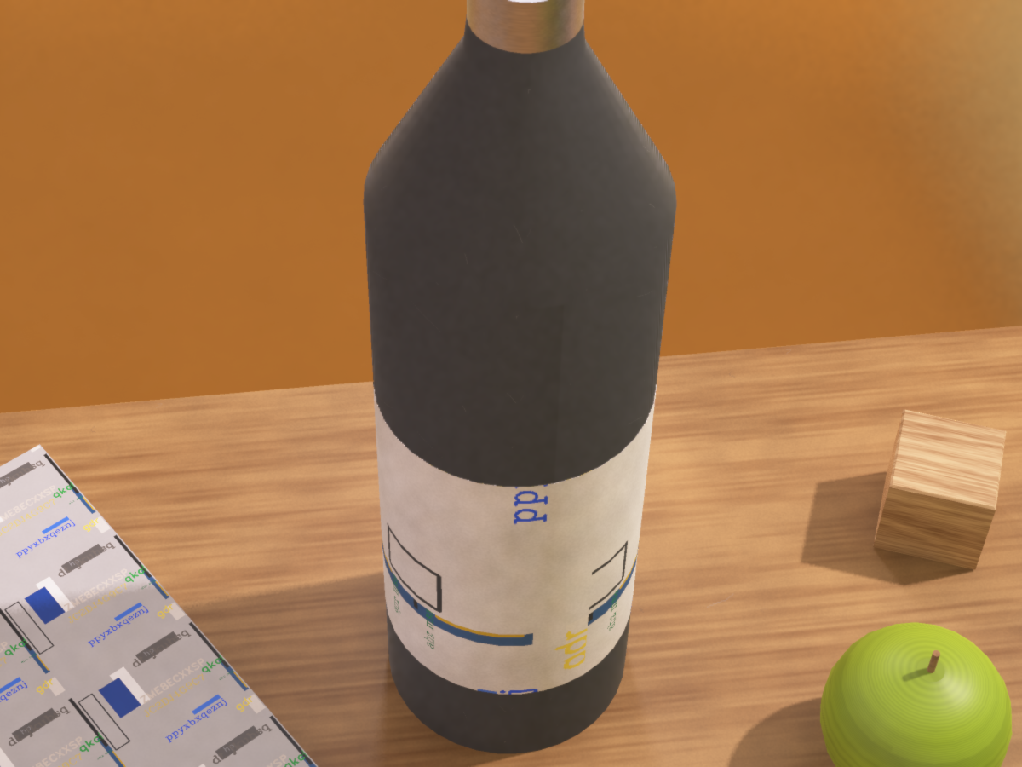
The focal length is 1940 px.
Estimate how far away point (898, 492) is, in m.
0.724
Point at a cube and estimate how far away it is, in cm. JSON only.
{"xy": [940, 489], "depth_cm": 72.2}
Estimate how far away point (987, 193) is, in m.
1.196
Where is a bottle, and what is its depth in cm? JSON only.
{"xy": [514, 377], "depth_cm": 53.6}
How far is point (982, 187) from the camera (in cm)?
119.1
